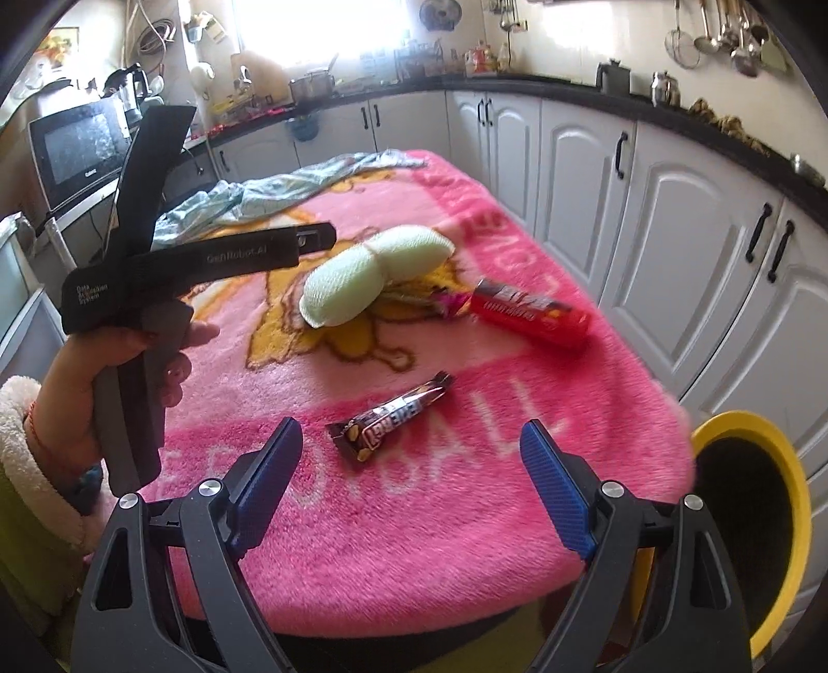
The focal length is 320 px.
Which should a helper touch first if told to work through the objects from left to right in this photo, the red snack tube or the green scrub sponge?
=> The green scrub sponge.
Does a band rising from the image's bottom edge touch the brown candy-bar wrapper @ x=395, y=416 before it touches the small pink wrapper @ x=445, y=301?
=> Yes.
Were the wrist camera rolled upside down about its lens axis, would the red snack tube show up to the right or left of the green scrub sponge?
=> Left.
